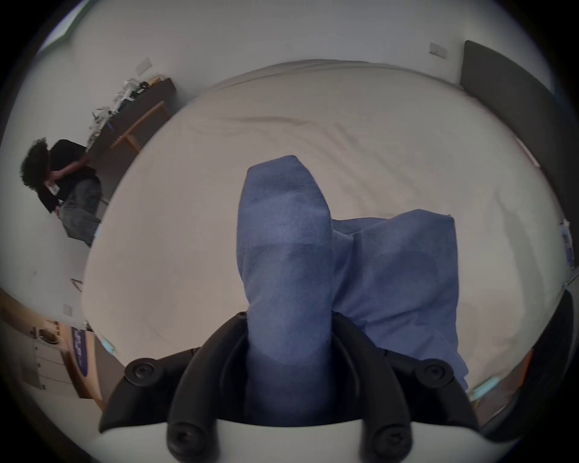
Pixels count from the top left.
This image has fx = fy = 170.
Camera distance of point (174, 352)? No need to be exact.
Answer:
The camera is 148mm from point (174, 352).
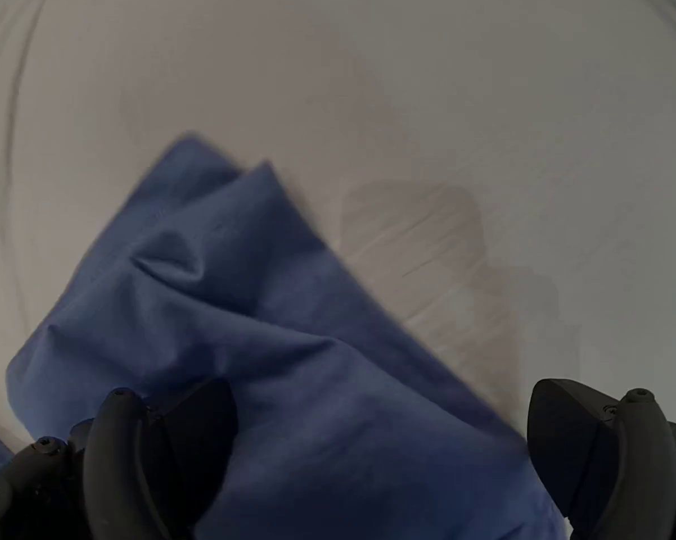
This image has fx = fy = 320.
Camera distance of point (439, 33)? No need to be exact.
Answer:
The camera is 126mm from point (439, 33).
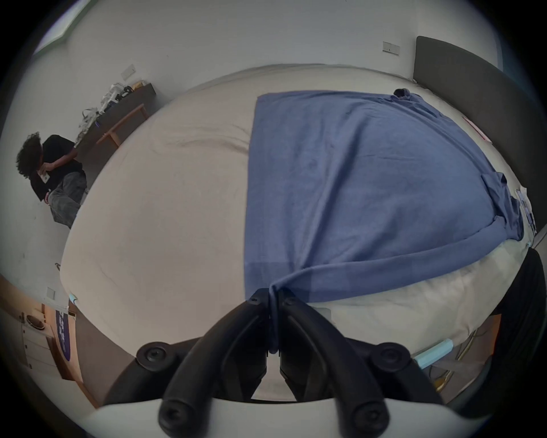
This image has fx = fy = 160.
Camera distance of point (326, 278)? No need to be exact.
Answer:
The camera is 118mm from point (326, 278).
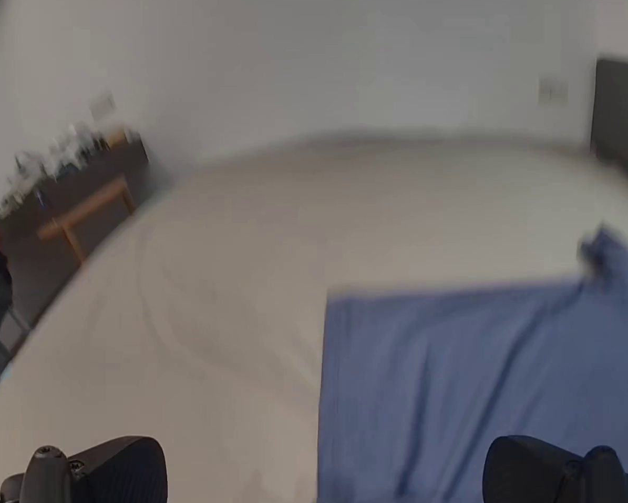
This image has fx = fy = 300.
Camera distance of point (183, 102)? No need to be exact.
Answer:
The camera is 1235mm from point (183, 102).
